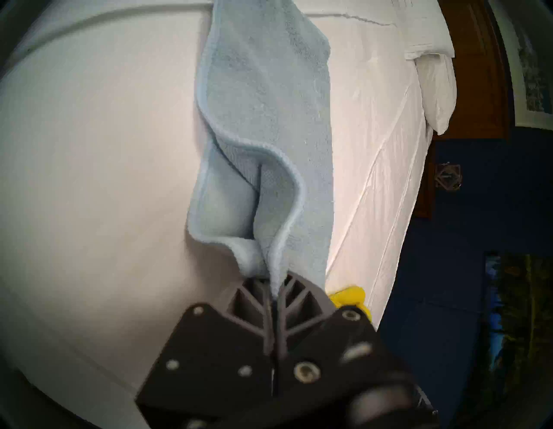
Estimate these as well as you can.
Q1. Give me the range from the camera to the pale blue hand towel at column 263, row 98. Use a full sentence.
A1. The distance from the camera to the pale blue hand towel at column 263, row 98 is 13.2 cm.

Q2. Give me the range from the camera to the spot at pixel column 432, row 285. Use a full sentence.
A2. The distance from the camera to the spot at pixel column 432, row 285 is 116.7 cm.

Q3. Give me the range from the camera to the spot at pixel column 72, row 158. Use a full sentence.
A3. The distance from the camera to the spot at pixel column 72, row 158 is 6.2 cm.

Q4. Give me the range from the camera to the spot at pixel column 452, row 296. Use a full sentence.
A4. The distance from the camera to the spot at pixel column 452, row 296 is 105.2 cm.

